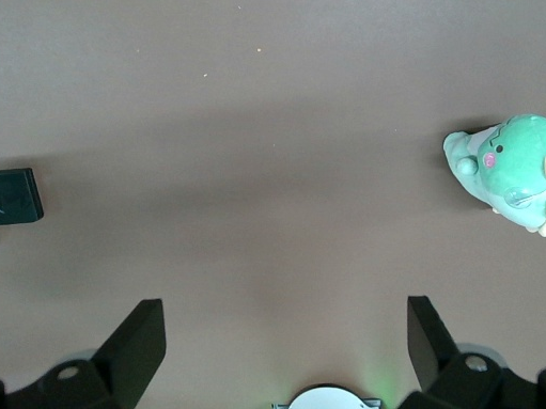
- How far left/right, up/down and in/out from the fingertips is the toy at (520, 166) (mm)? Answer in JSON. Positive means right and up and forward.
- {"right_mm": 223, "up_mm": 18, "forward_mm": 255}
